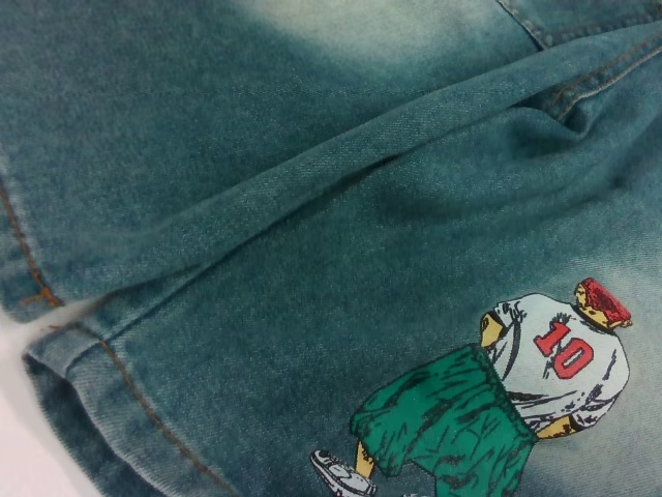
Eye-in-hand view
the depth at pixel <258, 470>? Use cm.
roughly 20.9 cm
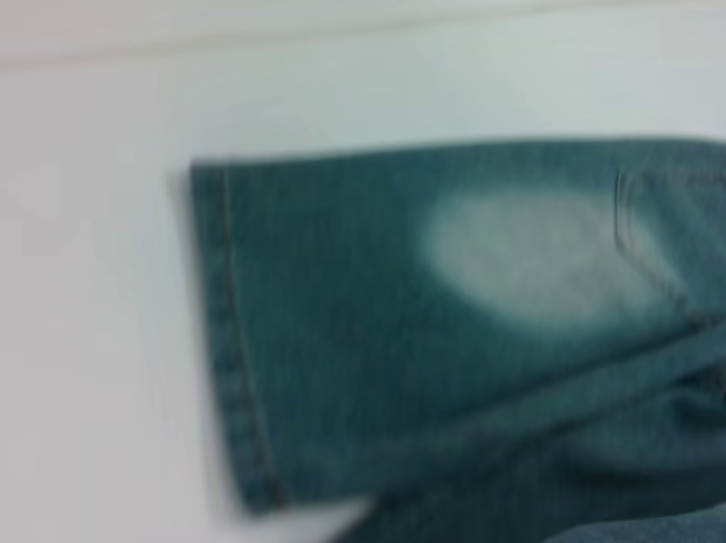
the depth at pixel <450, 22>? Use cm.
roughly 50.9 cm
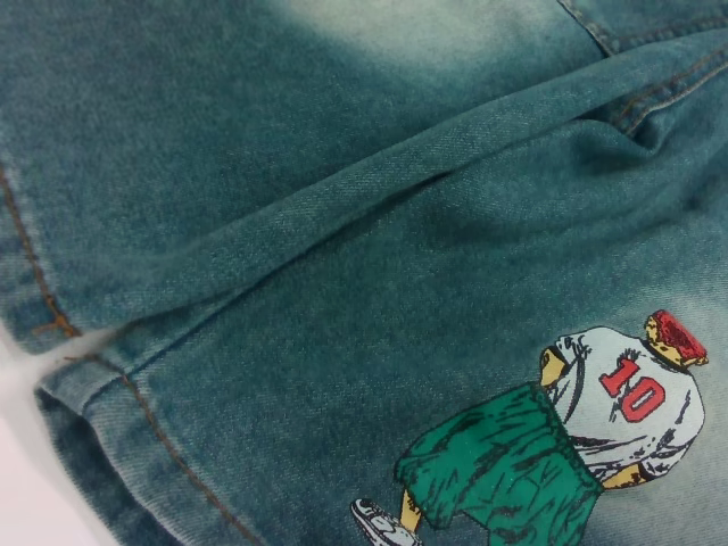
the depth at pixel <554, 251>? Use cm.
roughly 27.2 cm
